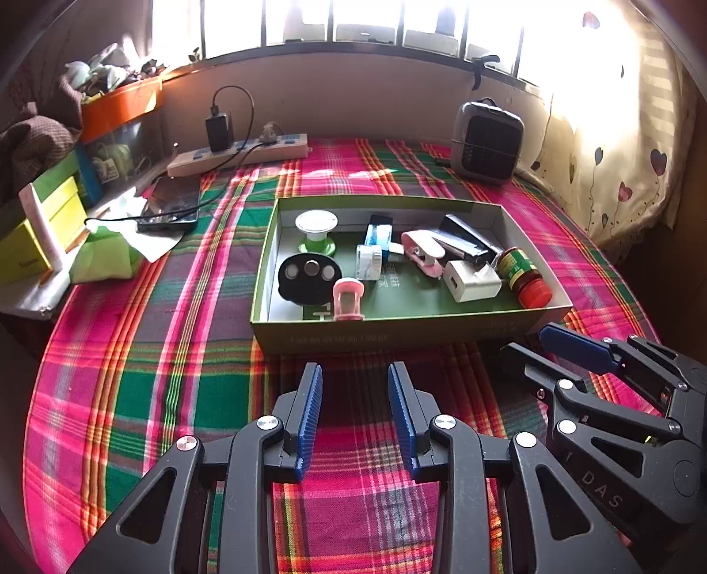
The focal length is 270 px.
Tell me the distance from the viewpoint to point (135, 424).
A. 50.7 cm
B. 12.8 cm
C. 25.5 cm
B
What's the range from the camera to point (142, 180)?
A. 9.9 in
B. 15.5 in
B
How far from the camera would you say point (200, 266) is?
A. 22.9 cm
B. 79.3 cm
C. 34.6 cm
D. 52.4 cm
A
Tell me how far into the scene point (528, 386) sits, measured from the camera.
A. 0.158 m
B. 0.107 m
B
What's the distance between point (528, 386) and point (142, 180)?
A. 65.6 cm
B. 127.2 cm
A
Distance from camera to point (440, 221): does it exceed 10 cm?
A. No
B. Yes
B
